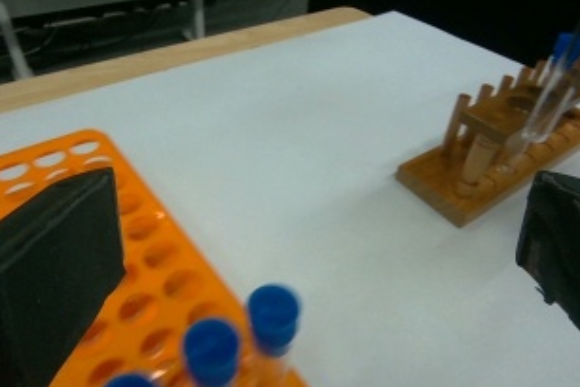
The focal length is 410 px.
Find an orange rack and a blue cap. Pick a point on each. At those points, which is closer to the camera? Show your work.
Orange rack: at (173, 293), depth ≈ 20.1 cm
Blue cap: at (273, 306), depth ≈ 12.3 cm
Depths: 12.3 < 20.1
Closer to the camera: blue cap
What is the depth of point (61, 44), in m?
1.891
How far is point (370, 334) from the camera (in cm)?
23.9
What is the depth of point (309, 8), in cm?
163.9
